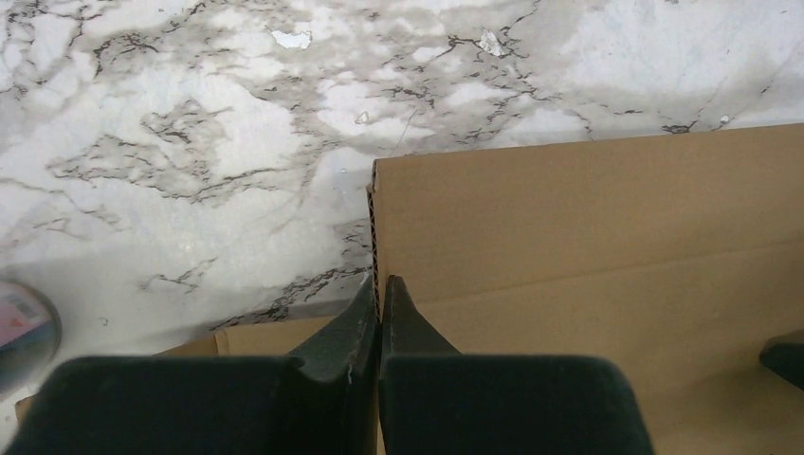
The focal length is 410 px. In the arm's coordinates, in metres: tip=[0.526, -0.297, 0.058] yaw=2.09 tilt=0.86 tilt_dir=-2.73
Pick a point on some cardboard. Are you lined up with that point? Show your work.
Cardboard: pixel (610, 248)
Where the gripper would land, going straight down: (379, 273)
Offset right in the picture: about 0.106 m
Offset up in the picture: about 0.011 m
Picture right, in the arm's axes = (cos(yaw), sin(yaw)) = (cos(2.09), sin(2.09)) = (-0.496, 0.868)
Picture up, in the arm's axes = (-sin(yaw), cos(yaw)) = (-0.868, -0.496)
Move = offset right * picture right + offset up * picture up = 0.106 * (-0.496, 0.868) + 0.011 * (-0.868, -0.496) = (-0.062, 0.087) m
Goal = tip + move = (0.526, -0.297) + (-0.062, 0.087) = (0.464, -0.210) m
Length of the move = sqrt((-0.062)^2 + 0.087^2) = 0.107 m
Lined up (within 0.02 m)? 0.107 >= 0.02, so no
